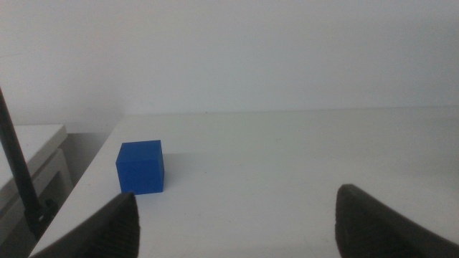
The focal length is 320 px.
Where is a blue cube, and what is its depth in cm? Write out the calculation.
Pixel: (139, 160)
Edge pixels: (138, 142), (142, 193)
Apparent span = sqrt((142 - 138)^2 + (193 - 142)^2) = 51 px
Physical span: about 6.7 cm
Depth = focal length * physical span / apparent span = 320 * 6.7 / 51 = 42.0 cm
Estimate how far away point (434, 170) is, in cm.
44.6
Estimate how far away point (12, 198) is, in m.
0.46
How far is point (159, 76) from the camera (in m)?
0.62
